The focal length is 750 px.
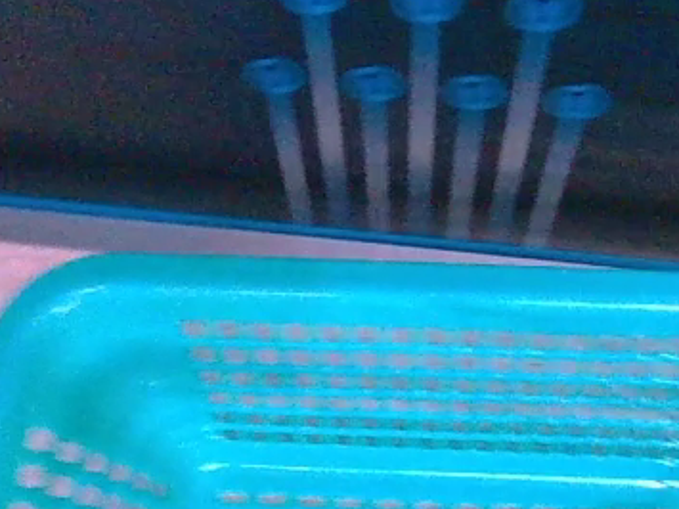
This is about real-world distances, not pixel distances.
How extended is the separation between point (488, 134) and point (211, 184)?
13.2 centimetres

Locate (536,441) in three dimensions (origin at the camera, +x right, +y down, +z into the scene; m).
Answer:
(0.073, 0.069, 0.265)

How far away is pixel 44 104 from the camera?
31.9cm

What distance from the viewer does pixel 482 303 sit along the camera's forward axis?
0.21 meters

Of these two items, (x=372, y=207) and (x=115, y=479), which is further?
(x=372, y=207)

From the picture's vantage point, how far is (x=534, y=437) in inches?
10.40

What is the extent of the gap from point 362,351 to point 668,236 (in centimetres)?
17.2

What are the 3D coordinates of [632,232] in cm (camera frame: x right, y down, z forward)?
(13.1, -1.0, 32.7)

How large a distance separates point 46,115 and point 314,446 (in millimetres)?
180

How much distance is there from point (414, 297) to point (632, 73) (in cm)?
11.4

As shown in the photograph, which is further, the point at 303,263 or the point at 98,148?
the point at 98,148

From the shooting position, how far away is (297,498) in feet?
0.93

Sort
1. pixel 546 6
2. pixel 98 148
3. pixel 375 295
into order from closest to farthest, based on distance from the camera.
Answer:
pixel 375 295 → pixel 546 6 → pixel 98 148

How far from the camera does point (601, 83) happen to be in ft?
0.84

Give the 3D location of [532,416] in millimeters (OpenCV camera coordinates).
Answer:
(68, 57, 253)

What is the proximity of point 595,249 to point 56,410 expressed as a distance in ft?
0.79

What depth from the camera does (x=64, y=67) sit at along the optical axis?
11.74 inches

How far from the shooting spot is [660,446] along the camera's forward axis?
261 mm

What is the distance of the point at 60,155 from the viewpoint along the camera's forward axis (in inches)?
13.90

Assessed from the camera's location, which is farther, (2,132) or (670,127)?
(2,132)

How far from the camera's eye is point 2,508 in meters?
0.20

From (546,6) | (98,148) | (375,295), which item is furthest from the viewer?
(98,148)

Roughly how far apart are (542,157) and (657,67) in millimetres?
60
